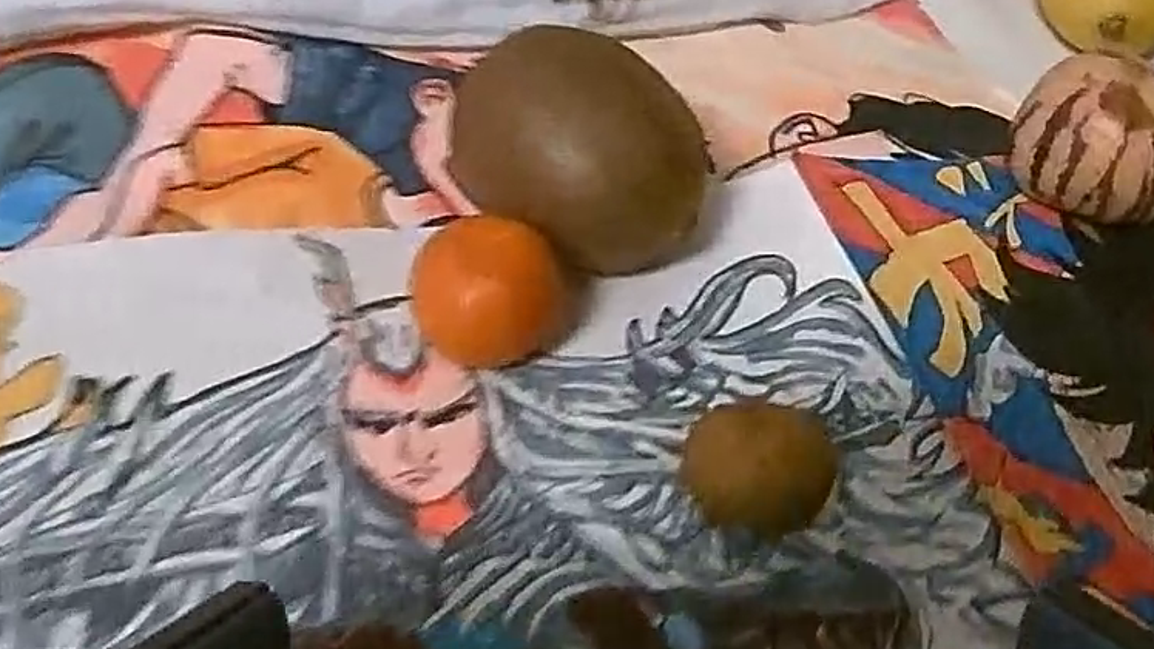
[INFO] the large kiwi at (579, 142) grasp width: 6 cm.
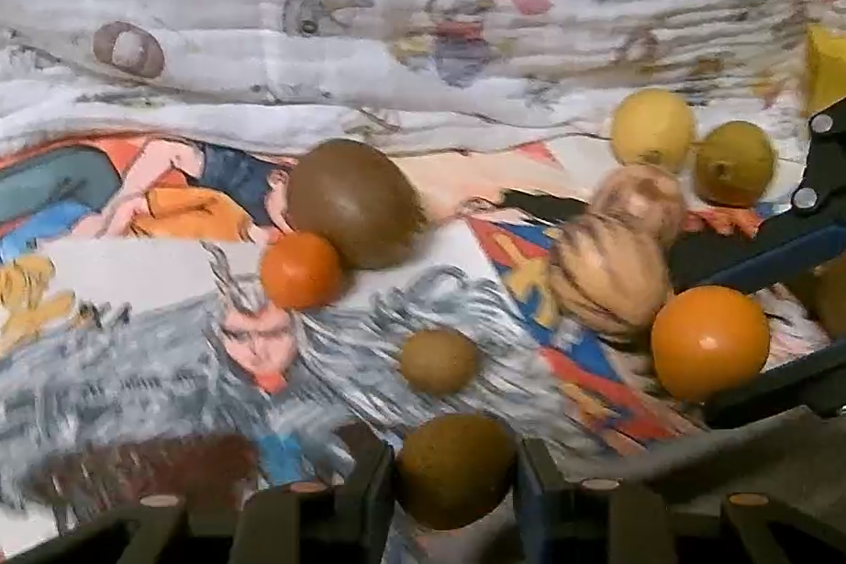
[INFO] the brown round fruit at (352, 196) grasp width: 6 cm.
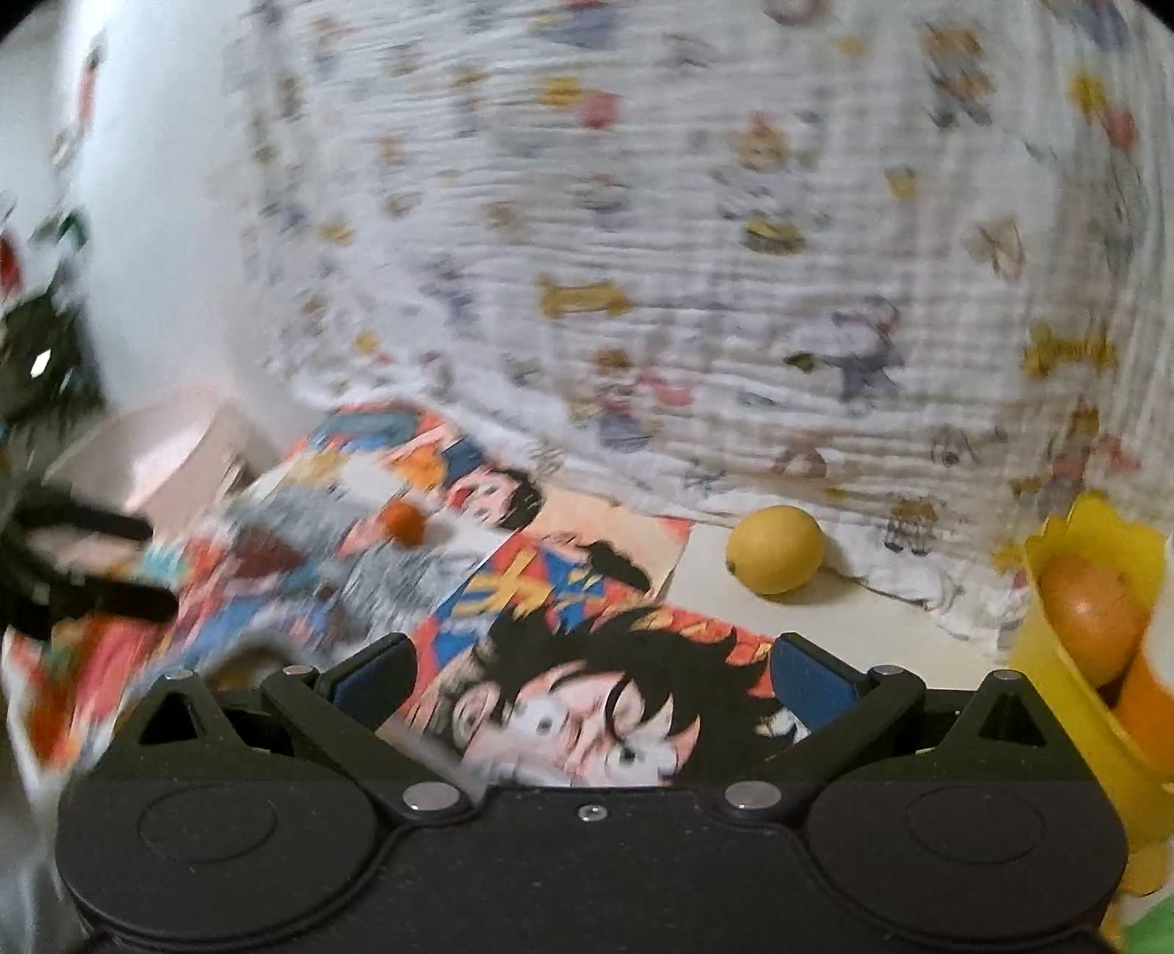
[INFO] the lemon at (776, 548) grasp width: 6 cm.
